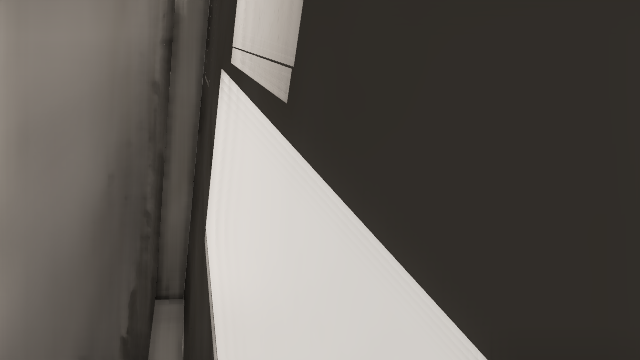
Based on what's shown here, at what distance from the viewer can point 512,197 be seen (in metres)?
0.10

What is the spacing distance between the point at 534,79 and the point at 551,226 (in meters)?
0.04

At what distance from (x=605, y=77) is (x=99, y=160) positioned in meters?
0.36

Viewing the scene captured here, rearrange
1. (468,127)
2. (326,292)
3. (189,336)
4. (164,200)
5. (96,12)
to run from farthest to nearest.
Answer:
(164,200) > (189,336) > (96,12) > (326,292) > (468,127)

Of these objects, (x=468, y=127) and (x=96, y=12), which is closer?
(x=468, y=127)

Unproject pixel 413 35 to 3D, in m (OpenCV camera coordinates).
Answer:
(0.034, -0.053, 0.156)

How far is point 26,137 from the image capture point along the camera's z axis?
0.18 metres

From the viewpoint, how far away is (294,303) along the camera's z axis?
0.28m

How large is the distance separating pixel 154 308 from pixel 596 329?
2358 millimetres

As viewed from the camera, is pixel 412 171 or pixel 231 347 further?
pixel 231 347

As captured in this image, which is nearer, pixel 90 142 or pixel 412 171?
pixel 412 171

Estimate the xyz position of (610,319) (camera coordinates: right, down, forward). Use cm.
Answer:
(5.4, 2.6, 7.9)

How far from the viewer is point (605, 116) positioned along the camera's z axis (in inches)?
3.26

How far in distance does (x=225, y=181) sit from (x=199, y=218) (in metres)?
0.70

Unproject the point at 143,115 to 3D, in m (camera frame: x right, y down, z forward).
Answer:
(-0.302, -0.110, 0.728)

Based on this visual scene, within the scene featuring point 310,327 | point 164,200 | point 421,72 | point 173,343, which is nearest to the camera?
point 421,72

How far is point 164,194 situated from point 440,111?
82.75 inches

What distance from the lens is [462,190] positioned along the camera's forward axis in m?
0.12

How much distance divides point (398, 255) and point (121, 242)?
1.609 ft

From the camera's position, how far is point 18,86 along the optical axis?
6.62 inches

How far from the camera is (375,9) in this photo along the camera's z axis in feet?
0.62

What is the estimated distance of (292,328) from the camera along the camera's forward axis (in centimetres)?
27.7

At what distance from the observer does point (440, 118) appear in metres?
0.14
